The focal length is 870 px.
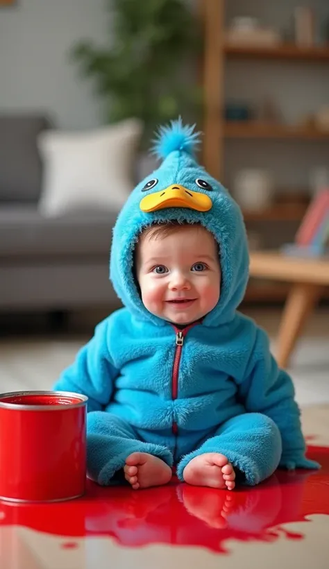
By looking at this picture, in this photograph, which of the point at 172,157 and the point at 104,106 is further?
the point at 104,106

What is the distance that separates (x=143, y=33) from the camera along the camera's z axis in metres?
3.98

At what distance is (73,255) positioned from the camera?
9.62 ft

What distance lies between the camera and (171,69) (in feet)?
13.8

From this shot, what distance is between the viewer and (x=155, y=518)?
1096 millimetres

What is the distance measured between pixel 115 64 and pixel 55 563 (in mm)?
3360

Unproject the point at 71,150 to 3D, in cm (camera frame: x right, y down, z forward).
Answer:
(-37, -53, 347)

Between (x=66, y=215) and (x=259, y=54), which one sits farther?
(x=259, y=54)

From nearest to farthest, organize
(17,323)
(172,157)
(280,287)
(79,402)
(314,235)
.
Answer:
(79,402)
(172,157)
(314,235)
(17,323)
(280,287)

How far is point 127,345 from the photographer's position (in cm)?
134

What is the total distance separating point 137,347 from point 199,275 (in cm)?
15

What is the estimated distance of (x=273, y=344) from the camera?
300 cm

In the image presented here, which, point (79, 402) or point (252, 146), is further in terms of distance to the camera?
point (252, 146)

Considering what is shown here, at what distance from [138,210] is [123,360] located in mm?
233

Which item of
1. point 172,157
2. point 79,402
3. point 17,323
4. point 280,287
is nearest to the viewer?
point 79,402

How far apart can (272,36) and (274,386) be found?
317 centimetres

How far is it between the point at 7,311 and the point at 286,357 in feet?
5.10

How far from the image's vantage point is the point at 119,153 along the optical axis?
3438 mm

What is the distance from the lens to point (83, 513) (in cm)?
111

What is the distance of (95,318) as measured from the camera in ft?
12.3

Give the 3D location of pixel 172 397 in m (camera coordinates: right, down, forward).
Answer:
(0.01, 0.17, 1.32)

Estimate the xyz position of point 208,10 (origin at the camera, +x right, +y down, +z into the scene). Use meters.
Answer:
(0.21, -1.32, 4.18)

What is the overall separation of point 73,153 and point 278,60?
5.00 ft
